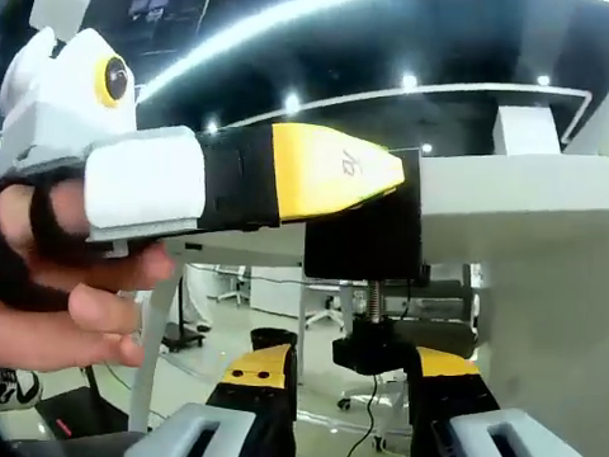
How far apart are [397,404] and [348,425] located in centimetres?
23.5

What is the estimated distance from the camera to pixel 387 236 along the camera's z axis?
101 millimetres

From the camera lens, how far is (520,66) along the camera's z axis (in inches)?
73.79

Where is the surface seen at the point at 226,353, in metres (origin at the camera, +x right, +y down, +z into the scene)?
(-0.583, 0.870, 1.701)

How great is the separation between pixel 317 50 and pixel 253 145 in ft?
10.433

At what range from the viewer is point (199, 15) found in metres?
0.604

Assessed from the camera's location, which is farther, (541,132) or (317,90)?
(317,90)

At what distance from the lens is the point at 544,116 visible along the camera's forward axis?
80.25 inches

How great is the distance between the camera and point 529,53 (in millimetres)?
1649

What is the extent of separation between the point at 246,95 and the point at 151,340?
363.7 cm

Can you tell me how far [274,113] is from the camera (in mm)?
3698

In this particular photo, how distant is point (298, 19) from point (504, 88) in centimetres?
242.8

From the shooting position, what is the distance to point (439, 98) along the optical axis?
9.137ft

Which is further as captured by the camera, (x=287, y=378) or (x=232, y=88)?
(x=232, y=88)

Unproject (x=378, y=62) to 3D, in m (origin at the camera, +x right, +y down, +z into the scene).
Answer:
(0.776, -1.916, 2.584)

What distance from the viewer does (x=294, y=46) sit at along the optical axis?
2.533m

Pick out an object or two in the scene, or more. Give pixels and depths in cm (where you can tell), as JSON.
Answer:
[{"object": "desk", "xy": [544, 187], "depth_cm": 7.3}, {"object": "black round screw knob", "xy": [372, 348]}]

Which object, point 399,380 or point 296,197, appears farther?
point 399,380
